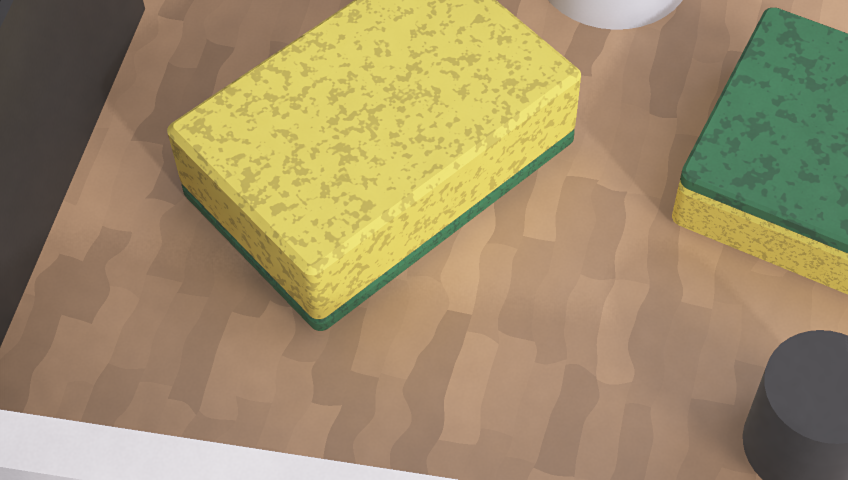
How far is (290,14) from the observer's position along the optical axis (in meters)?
0.500

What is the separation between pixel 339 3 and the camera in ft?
1.648

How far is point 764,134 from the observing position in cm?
44.0

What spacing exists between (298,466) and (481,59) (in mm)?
156

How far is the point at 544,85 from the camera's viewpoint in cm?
44.1

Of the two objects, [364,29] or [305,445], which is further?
[364,29]

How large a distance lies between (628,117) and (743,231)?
5.8 centimetres

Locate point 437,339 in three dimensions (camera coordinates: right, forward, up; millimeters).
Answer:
(4, 436, -28)

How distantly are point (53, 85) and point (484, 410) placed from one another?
0.153 m

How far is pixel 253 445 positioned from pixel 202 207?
0.076 m

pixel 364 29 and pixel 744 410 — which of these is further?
pixel 364 29

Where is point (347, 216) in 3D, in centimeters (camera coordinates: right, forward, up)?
(-2.1, 41.8, 0.6)

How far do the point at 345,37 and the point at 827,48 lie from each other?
142 millimetres

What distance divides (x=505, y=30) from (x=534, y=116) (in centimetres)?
3.0

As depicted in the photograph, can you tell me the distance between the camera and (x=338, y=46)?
449 millimetres

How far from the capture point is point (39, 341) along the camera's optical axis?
1.437 feet

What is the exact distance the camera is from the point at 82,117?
46.6 centimetres

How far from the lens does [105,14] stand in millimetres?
468

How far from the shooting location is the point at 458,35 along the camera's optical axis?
451mm

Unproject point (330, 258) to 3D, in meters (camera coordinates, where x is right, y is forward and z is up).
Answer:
(-0.025, 0.412, -0.005)
